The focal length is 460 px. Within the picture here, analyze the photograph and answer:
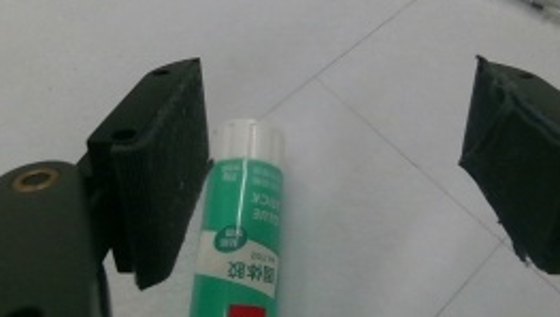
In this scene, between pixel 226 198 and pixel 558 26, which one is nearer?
pixel 226 198

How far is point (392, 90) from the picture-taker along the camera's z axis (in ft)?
0.593

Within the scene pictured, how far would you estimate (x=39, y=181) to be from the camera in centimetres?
7.8

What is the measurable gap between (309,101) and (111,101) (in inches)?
3.08

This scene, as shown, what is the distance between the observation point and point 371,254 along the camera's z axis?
6.03 inches

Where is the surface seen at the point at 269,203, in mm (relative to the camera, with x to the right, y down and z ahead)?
(-3, 13, 140)

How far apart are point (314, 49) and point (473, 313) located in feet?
0.379

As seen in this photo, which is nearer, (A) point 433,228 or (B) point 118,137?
(B) point 118,137

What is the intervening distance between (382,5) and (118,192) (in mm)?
159

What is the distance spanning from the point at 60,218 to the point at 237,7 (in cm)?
15.5

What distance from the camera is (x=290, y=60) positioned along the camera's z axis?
0.623 ft

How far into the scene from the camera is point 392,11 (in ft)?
0.652

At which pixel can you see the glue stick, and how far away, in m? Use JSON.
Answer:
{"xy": [237, 258], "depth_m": 0.130}

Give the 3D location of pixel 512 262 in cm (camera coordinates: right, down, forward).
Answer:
(7.7, 3.4, 14.9)

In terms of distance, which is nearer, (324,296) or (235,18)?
(324,296)

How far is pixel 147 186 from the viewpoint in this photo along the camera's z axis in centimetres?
8.0

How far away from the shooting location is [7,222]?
2.72 inches

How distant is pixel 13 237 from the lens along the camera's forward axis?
0.218ft
